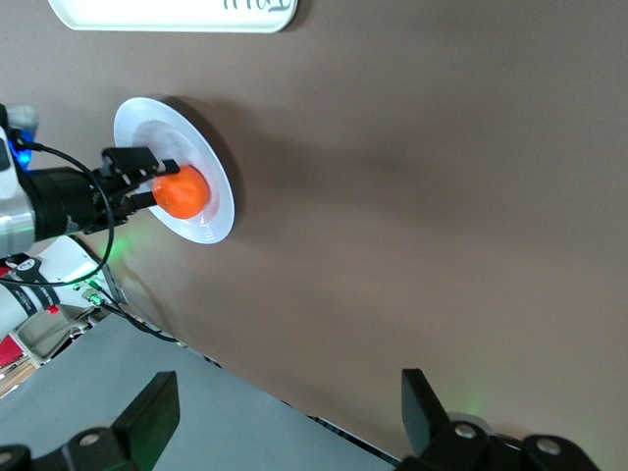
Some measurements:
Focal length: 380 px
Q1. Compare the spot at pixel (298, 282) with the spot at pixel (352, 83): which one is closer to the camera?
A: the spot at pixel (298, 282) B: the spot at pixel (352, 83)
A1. B

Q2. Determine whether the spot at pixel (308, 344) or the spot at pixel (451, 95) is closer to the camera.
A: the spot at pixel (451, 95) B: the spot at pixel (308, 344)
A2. A

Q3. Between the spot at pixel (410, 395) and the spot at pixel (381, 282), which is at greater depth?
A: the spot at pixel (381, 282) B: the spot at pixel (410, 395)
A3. A

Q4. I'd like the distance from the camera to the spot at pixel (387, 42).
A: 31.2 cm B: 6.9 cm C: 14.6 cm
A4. A

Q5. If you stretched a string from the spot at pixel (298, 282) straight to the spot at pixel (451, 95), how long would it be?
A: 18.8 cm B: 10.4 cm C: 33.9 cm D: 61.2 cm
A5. C

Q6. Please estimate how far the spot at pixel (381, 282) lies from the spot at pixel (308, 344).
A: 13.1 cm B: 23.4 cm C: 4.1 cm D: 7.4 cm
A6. B

